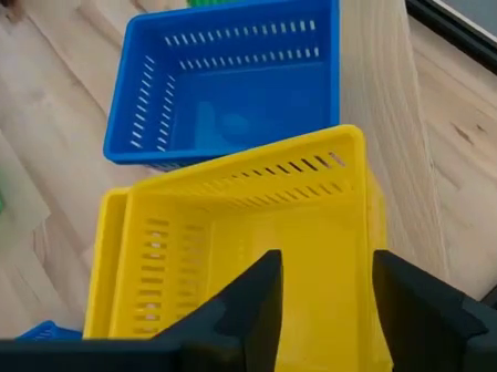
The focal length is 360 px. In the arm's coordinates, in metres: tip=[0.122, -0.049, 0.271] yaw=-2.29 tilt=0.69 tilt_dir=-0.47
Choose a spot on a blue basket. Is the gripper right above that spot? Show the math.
Blue basket: at (228, 83)
Going straight down, the gripper lands at: (361, 299)
Gap right in the picture ≈ -0.094 m
Gap up in the picture ≈ 0.165 m
Picture right, in the arm's axes = (cos(yaw), sin(yaw)) = (cos(-2.29), sin(-2.29)) = (-0.659, -0.752)
Picture up, in the arm's axes = (-sin(yaw), cos(yaw)) = (0.752, -0.659)
Move = gap right * picture right + gap up * picture up = -0.094 * (-0.659, -0.752) + 0.165 * (0.752, -0.659) = (0.186, -0.038) m
Target = tip + move = (0.122, -0.049) + (0.186, -0.038) = (0.308, -0.087) m
Distance to move = sqrt(0.186^2 + (-0.038)^2) = 0.190 m
Lined up (within 0.02 m)? 0.190 >= 0.02, so no
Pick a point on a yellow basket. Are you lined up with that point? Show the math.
Yellow basket: at (196, 249)
Going straight down, the gripper lands at: (361, 299)
Gap right in the picture ≈ -0.097 m
Gap up in the picture ≈ 0.024 m
Picture right, in the arm's axes = (cos(yaw), sin(yaw)) = (cos(-2.29), sin(-2.29)) = (-0.659, -0.752)
Picture up, in the arm's axes = (-sin(yaw), cos(yaw)) = (0.752, -0.659)
Move = gap right * picture right + gap up * picture up = -0.097 * (-0.659, -0.752) + 0.024 * (0.752, -0.659) = (0.082, 0.057) m
Target = tip + move = (0.122, -0.049) + (0.082, 0.057) = (0.204, 0.008) m
Distance to move = sqrt(0.082^2 + 0.057^2) = 0.100 m
Lined up (within 0.02 m)? 0.100 >= 0.02, so no
